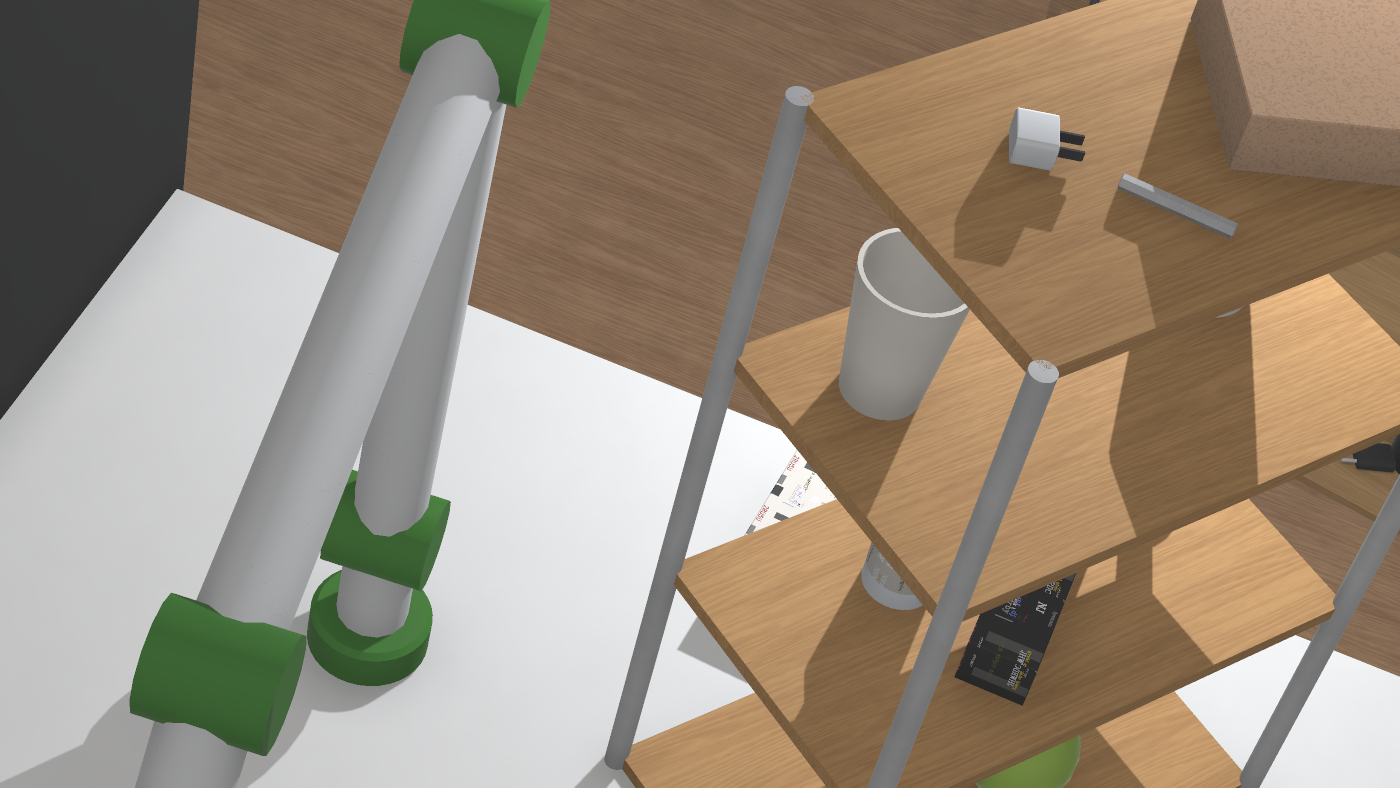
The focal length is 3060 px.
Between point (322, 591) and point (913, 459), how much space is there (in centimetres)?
50.5

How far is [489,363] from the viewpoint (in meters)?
2.26

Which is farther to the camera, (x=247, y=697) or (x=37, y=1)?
(x=37, y=1)

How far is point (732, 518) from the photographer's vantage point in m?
2.21

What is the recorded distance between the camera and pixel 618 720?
2000mm

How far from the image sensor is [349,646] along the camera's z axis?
6.625 ft

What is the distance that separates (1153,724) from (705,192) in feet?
5.04

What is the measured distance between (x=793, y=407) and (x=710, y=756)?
0.39 m

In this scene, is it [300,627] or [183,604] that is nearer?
[183,604]

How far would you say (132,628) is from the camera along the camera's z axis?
6.694 ft

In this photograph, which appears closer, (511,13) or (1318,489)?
(511,13)

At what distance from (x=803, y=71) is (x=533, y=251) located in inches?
19.39

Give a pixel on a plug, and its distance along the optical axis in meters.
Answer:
[1040,140], 1.595 meters

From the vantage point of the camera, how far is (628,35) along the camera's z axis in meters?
3.73

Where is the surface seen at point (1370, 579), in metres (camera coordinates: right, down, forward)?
(0.426, 0.118, 1.945)

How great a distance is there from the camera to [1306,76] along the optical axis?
1.64 m

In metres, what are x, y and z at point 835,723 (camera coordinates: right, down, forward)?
(0.081, 0.197, 1.831)

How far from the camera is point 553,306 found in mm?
3391
